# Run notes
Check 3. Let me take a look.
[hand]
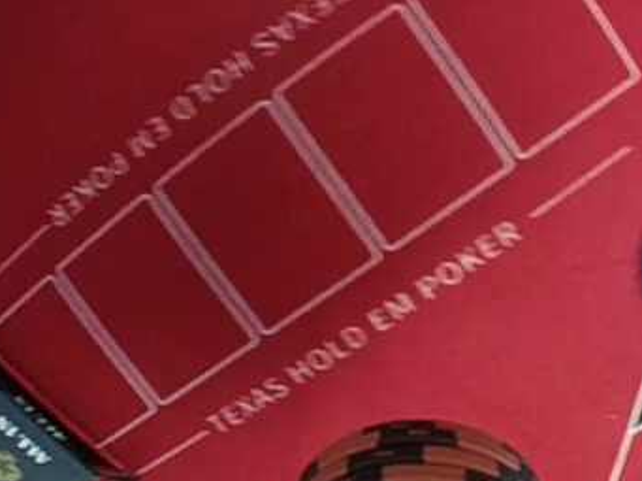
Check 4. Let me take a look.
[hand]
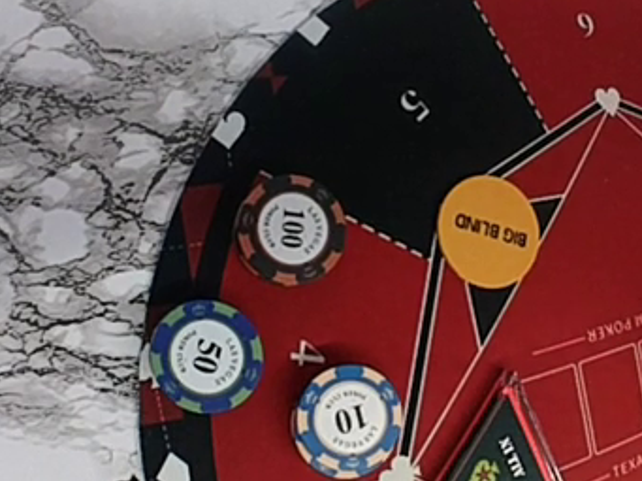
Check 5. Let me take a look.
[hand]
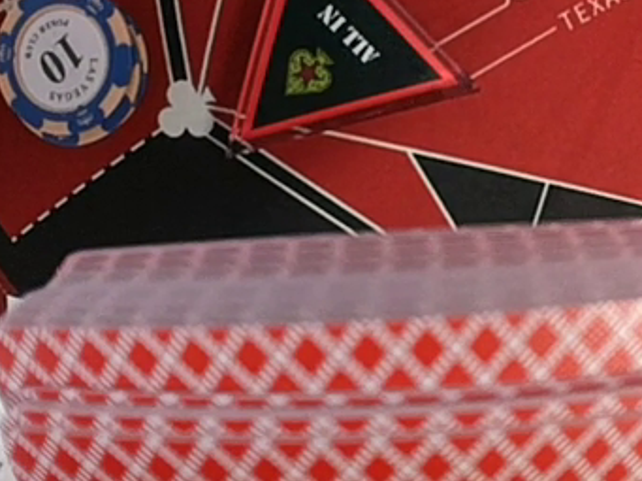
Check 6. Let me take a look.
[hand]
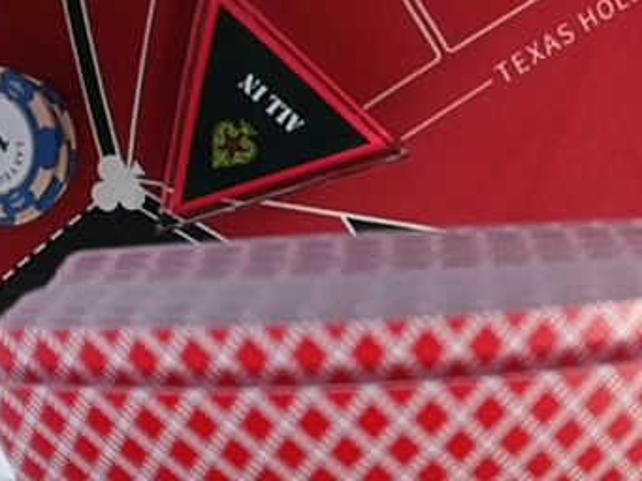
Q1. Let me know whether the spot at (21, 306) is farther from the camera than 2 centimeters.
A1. Yep

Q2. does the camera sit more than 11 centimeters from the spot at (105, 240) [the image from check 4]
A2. Yep

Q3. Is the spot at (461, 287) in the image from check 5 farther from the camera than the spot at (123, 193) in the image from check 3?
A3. Nope

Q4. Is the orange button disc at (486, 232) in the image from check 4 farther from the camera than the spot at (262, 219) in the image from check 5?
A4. Yep

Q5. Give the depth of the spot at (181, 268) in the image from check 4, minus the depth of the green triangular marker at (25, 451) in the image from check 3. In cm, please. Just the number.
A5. 6.7

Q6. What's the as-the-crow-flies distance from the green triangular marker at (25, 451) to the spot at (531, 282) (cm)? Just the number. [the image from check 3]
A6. 15.1

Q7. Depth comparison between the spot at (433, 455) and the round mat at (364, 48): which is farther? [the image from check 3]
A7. round mat at (364, 48)

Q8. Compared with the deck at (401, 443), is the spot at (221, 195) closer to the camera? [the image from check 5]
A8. Nope

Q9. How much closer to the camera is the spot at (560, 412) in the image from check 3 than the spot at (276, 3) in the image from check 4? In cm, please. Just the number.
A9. 11.2

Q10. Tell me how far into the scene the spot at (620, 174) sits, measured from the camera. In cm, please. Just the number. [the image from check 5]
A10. 17.7

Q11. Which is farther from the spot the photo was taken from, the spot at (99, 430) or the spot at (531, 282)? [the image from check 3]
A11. spot at (99, 430)

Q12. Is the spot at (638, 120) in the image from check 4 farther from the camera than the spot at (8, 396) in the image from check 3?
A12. Yep

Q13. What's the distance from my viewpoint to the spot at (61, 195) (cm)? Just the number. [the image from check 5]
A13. 17.9

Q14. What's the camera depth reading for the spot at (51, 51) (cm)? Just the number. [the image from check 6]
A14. 15.6

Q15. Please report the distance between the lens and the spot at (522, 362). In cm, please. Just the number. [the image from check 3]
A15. 15.1

